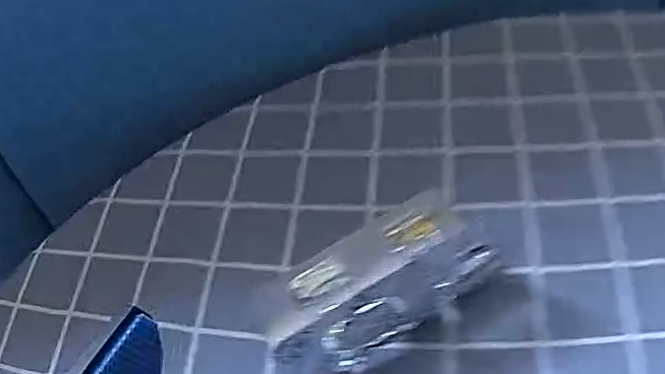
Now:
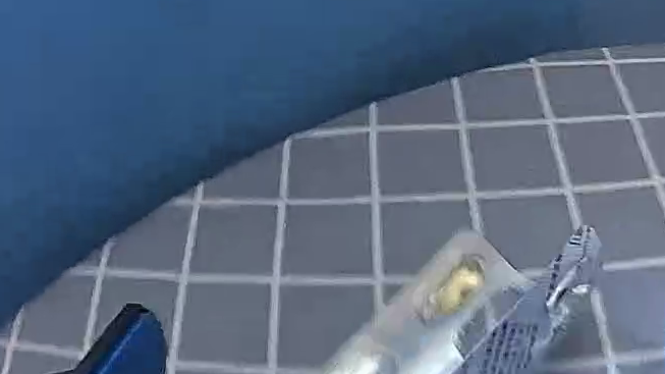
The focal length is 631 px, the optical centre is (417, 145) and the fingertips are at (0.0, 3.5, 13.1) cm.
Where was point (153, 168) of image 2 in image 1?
[206, 85]
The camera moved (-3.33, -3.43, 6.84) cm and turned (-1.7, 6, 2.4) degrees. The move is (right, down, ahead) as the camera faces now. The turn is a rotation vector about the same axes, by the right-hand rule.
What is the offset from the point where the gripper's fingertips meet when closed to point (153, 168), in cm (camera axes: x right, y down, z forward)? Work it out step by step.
Same point in image 1: (206, 85)
Lens distortion: significant, but it mostly cancels in the depth
Without the rotation = (206, 85) rotated by (1.7, -6, -2.4) degrees = (126, 74)
Disparity in y = 74 − 168 = -94 px
Pixels from centre = 74 − 145 = -71 px
Depth = (focal length × move down − pixels from centre × move ahead) / disparity = (631 × (-3.43) − (-71) × 6.84) / (-94) = (-2164.33 − (-485.64)) / (-94) = -1678.69 / (-94) = 17.9 cm
Right of the camera ≈ -8.0 cm
Down from the camera ≈ 0.7 cm
From the fingertips = (right, down, depth) − fingertips = (-8.0, 0.7, 17.9) − (0.0, 3.5, 13.1) = (-8.0, -2.8, 4.8) cm
Between the fingers? no
